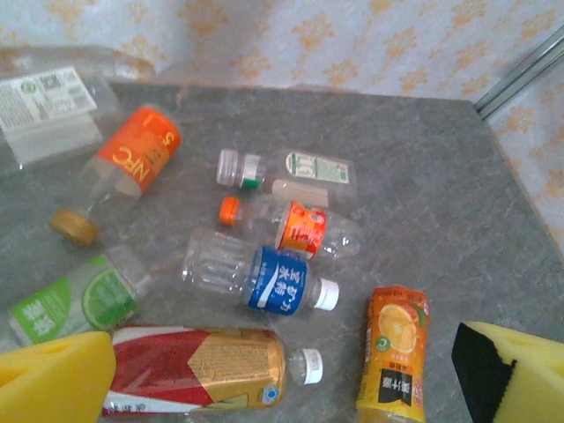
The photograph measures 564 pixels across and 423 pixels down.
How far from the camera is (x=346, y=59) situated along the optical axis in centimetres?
50.7

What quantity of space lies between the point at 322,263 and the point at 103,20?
0.366 m

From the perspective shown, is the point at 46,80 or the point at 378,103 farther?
the point at 378,103

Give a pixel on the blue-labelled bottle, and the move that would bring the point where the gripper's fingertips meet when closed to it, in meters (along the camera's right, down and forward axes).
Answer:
(275,284), offset (-0.003, 0.031, 0.226)

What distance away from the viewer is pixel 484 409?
0.079 meters

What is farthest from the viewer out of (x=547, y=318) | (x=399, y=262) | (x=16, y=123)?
(x=547, y=318)

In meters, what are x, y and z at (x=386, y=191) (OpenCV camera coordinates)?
(0.157, -0.030, 0.499)

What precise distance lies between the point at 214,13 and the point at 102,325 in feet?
1.141

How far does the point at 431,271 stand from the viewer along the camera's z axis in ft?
1.509

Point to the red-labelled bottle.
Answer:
[198,371]

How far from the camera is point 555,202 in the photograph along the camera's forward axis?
592mm

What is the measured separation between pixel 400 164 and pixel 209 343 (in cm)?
39.5

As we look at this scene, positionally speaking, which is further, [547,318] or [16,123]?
[547,318]

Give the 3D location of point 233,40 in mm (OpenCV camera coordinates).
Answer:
(-55, -216, 434)

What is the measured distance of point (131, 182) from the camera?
1.105ft

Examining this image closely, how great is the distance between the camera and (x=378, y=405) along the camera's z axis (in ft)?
1.019

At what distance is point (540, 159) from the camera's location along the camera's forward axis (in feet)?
2.003

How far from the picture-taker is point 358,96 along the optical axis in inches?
22.56

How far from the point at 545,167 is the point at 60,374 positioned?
0.750 m
